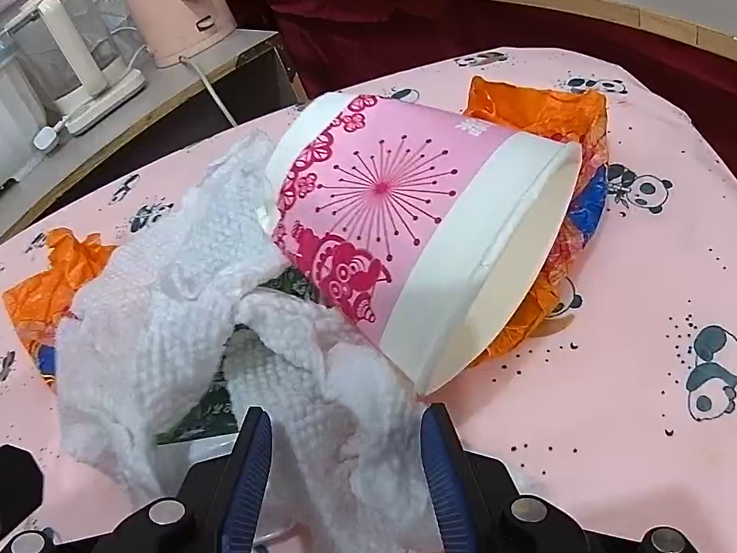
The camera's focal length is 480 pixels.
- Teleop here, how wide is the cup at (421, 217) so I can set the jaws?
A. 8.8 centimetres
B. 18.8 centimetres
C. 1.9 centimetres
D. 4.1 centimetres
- A
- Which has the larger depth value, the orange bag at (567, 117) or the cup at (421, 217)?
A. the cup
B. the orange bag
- B
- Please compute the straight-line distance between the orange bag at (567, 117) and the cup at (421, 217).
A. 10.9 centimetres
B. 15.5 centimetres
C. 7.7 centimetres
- A
